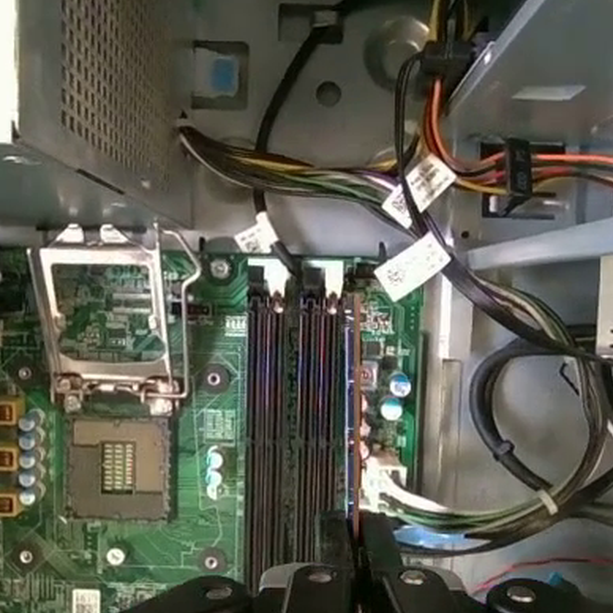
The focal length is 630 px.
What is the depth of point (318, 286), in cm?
23.1
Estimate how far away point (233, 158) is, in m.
0.232
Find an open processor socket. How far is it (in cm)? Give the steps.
Location: (122, 465)
Endpoints: (68, 468), (168, 468)
Size in the image = 168 - 68 = 100 px
Actual size ≈ 4.0 cm
Distance from the camera = focal length × actual size / size in the image = 630 × 4.0 / 100 = 25.2 cm
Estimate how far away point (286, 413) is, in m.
0.243
